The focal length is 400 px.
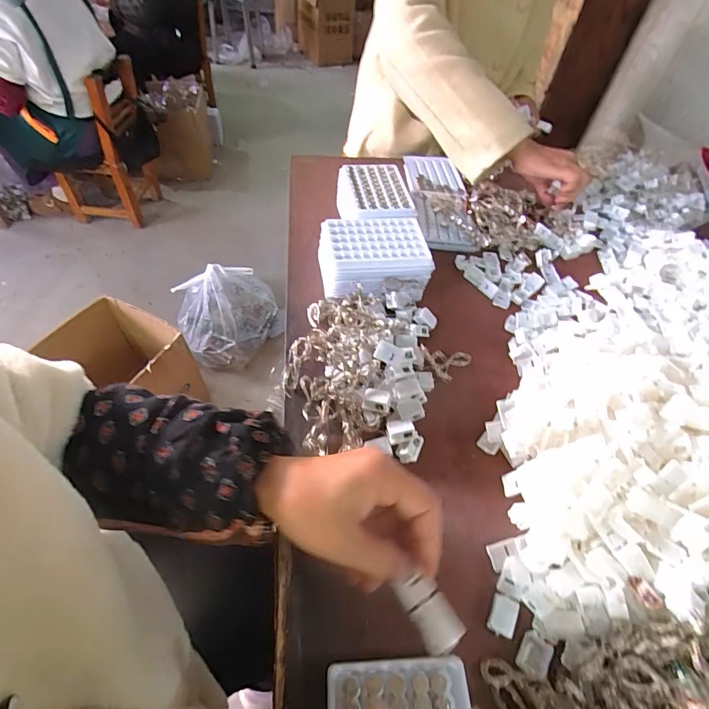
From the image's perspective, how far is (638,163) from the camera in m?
0.694

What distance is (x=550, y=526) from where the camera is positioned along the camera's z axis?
33.2 centimetres

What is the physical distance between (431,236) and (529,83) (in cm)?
68.0

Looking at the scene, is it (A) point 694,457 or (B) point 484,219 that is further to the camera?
(B) point 484,219

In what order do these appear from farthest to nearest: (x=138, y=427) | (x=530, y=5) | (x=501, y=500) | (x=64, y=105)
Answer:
1. (x=64, y=105)
2. (x=530, y=5)
3. (x=501, y=500)
4. (x=138, y=427)

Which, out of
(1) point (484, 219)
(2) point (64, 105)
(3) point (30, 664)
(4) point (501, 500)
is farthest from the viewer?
(2) point (64, 105)

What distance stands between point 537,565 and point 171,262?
1536 millimetres

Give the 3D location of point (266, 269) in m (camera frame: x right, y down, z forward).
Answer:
(-0.375, -0.359, 1.675)

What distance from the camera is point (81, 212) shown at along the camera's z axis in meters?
1.602

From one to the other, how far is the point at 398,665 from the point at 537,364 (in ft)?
1.076

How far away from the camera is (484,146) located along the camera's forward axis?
0.600 metres

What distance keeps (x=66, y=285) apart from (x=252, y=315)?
688mm

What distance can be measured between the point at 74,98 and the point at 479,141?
1.399 metres

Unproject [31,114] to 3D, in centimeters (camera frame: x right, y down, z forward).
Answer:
(-109.3, -81.3, 133.6)

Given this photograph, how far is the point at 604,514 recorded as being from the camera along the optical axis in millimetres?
320

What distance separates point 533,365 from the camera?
0.460 meters

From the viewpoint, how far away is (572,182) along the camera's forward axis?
1.976 feet

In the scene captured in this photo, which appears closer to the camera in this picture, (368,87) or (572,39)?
(368,87)

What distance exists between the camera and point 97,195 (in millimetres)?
1747

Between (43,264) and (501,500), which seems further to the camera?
(43,264)

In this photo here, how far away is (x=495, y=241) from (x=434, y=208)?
0.112 m

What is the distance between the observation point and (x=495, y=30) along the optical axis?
0.780 m

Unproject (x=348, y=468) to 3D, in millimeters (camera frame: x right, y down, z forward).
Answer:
(-4, 73, 253)
